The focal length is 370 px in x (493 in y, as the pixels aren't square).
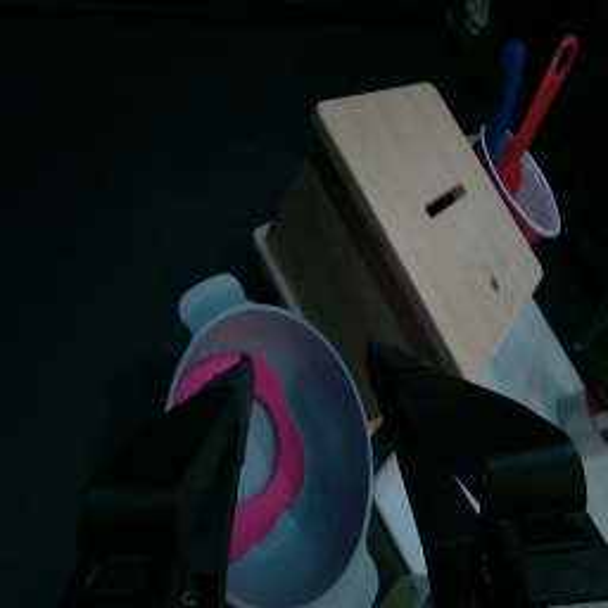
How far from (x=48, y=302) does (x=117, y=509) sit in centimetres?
20.1

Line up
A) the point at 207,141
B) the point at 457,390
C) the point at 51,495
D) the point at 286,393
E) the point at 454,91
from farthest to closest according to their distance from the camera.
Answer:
the point at 454,91 → the point at 207,141 → the point at 286,393 → the point at 51,495 → the point at 457,390

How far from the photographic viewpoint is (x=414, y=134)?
262 millimetres

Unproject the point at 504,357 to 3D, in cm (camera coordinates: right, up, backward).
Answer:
(22.7, -4.2, -42.3)

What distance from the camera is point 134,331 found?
0.243 metres

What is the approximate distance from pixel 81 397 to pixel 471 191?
281 millimetres

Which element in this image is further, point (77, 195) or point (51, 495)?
point (77, 195)

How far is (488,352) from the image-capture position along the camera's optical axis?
213mm

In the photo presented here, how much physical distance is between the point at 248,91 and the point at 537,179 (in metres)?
0.301

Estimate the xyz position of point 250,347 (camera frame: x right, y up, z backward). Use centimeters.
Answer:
(-3.6, -1.9, -23.8)

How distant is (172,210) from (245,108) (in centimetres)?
13.2

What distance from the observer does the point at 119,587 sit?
0.216 ft

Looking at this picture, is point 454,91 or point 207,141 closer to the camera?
point 207,141

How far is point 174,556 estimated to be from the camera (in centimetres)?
6.9

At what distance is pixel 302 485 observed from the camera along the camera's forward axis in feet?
0.791

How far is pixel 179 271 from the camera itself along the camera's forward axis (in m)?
0.273

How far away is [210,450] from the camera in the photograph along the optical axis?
0.292 ft

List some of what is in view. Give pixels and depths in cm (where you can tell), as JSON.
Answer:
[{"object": "blue-grey bowl", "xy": [324, 464], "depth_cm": 24.1}, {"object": "pink dough ring", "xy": [288, 459]}]
